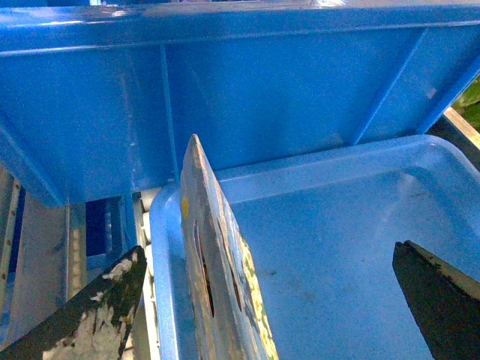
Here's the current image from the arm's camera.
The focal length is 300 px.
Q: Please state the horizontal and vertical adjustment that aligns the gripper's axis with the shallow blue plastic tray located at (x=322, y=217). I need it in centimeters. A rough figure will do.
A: The gripper should go 7 cm right and 11 cm down.
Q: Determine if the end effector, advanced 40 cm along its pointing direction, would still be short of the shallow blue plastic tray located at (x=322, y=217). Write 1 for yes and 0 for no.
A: 0
